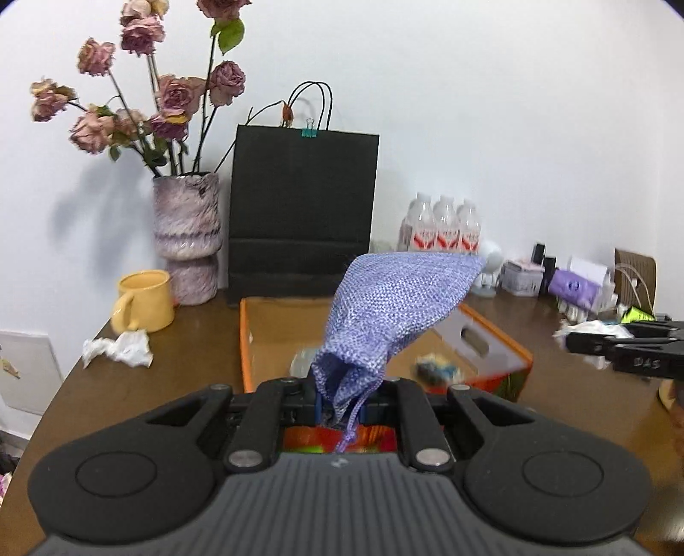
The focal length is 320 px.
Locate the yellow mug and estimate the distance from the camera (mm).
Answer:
(143, 302), 428 mm

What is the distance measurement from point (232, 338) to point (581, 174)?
1085mm

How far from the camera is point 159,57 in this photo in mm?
454

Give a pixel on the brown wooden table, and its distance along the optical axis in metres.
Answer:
(187,342), 0.442 metres

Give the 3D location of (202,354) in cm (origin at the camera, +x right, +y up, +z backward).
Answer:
(-19.6, -9.8, -41.9)

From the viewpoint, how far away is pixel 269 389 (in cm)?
9.6

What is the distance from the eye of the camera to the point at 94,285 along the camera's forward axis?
594mm

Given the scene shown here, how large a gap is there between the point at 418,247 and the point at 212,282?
16.98 inches

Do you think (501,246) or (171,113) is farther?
(501,246)

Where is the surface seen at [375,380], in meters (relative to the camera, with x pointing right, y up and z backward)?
(0.011, -0.029, -0.097)

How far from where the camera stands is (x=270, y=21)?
48.1cm

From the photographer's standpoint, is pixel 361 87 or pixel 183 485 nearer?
pixel 183 485

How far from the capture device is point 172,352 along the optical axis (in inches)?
16.15

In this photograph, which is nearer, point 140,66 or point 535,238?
point 140,66

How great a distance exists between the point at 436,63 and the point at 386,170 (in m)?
0.297

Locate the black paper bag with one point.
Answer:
[302, 214]

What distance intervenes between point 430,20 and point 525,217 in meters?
0.583

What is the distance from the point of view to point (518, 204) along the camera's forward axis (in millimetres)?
757

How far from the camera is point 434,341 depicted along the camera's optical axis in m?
0.509

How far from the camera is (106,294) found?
1.994 ft
